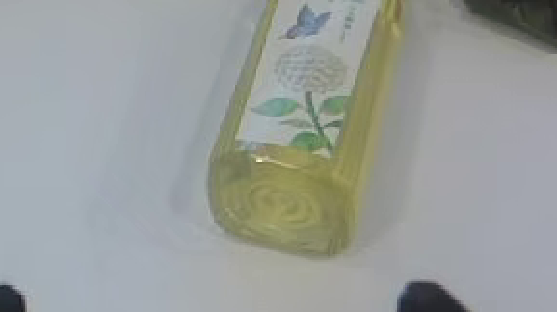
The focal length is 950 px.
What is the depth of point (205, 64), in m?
0.466
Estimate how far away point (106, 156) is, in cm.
43.3
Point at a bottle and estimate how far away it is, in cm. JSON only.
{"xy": [297, 135], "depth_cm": 35.8}
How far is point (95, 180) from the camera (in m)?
0.425
